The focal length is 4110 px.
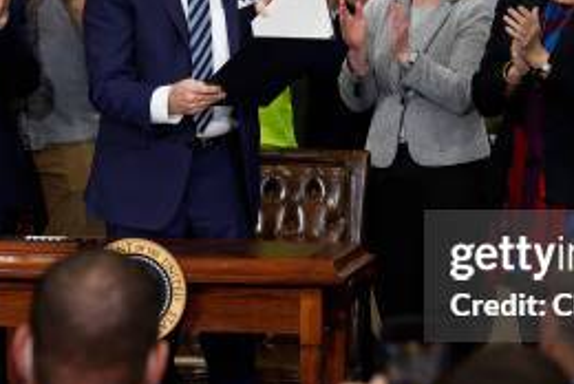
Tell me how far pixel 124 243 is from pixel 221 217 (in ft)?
2.45

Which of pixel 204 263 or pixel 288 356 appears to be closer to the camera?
pixel 204 263

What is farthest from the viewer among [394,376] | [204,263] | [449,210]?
[449,210]

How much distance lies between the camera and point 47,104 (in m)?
12.5

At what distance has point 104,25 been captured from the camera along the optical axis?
10575mm

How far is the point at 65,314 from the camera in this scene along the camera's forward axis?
19.0 feet

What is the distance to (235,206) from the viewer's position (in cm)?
1066

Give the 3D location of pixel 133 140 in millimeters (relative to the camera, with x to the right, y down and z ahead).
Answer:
(-394, -133, 10551)

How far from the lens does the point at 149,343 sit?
231 inches

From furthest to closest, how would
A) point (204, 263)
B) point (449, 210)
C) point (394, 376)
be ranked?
point (449, 210) → point (204, 263) → point (394, 376)

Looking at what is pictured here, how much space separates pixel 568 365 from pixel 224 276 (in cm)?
419

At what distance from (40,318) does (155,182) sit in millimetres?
4653

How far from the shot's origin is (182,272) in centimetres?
989

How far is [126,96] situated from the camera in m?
10.3

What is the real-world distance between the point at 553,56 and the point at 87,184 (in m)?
1.48

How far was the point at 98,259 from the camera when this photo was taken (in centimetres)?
600

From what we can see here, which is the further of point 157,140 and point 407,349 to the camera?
point 157,140

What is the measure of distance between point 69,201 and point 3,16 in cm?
130

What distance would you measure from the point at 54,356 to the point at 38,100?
676 cm

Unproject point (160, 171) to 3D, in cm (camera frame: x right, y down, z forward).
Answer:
(-32, -5, 1050)

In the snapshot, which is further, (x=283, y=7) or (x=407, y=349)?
(x=283, y=7)

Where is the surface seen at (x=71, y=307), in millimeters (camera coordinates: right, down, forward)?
(-305, 164, 5814)

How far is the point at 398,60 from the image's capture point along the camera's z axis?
39.1 feet
